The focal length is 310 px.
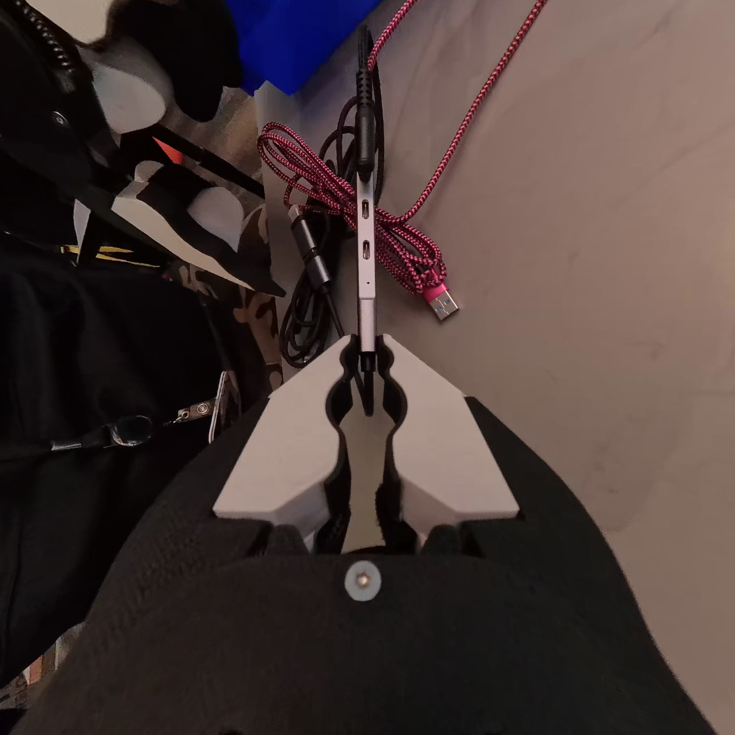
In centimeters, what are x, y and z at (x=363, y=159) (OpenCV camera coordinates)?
(-0.2, -8.4, 12.4)

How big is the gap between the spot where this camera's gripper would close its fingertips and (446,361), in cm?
5.2

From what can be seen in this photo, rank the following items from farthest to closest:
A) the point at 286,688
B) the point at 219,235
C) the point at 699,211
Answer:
the point at 219,235, the point at 699,211, the point at 286,688

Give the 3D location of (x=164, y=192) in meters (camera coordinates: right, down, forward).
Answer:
(-0.112, -0.097, 0.171)

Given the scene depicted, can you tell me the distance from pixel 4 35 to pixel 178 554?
0.598ft

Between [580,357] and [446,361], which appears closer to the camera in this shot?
[580,357]

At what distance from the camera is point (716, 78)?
0.382 feet

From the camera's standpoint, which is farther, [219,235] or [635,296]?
[219,235]

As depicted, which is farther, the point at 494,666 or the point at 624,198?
the point at 624,198

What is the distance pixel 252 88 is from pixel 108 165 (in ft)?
0.596

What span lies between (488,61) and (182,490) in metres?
0.247

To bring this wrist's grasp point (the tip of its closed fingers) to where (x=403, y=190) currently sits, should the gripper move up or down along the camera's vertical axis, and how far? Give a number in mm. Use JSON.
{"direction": "up", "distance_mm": 101}

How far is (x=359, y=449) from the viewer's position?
21.1 cm

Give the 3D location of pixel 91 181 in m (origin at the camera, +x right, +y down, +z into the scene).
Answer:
(-0.139, -0.094, 0.156)

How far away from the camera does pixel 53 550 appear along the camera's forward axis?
20.9 cm

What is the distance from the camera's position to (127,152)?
16.3cm

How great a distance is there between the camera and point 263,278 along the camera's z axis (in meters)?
0.210

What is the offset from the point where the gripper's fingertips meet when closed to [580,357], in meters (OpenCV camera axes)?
(0.094, 0.011, -0.015)

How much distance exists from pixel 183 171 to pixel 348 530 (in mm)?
253

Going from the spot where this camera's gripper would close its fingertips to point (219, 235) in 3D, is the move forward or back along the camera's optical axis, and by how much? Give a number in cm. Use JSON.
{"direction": "forward", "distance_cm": 4.7}

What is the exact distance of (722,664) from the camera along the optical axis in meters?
0.107

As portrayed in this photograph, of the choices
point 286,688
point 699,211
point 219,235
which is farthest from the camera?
point 219,235

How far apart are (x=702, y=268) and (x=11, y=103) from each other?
28.1 cm

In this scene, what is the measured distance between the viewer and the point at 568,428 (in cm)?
13.9

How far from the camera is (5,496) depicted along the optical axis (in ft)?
0.660

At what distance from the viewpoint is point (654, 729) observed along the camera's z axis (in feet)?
0.120
